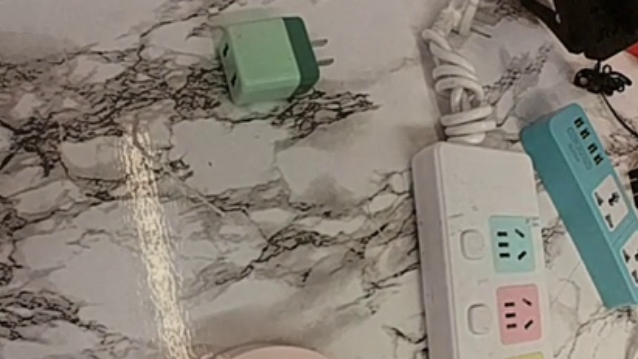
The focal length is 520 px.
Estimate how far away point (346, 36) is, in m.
0.319
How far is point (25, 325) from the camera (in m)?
0.200
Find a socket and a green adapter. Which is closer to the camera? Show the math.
Socket: pixel (519, 313), depth ≈ 29.9 cm
Green adapter: pixel (270, 64), depth ≈ 26.0 cm
Comparison: 26.0 < 29.9
Closer: green adapter
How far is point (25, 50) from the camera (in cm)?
22.1
